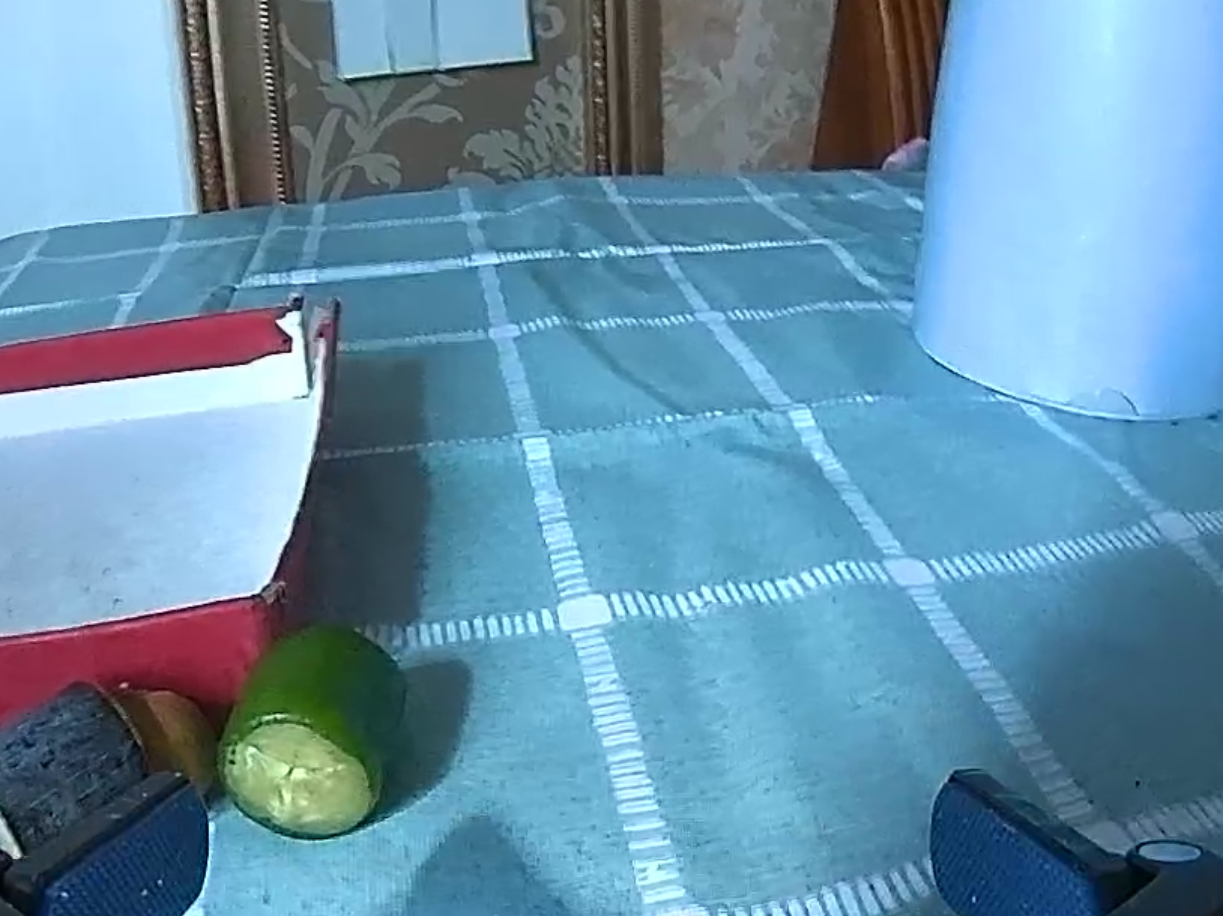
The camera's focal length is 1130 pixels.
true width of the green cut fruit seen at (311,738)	3.1cm.
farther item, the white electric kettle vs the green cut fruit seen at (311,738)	The white electric kettle.
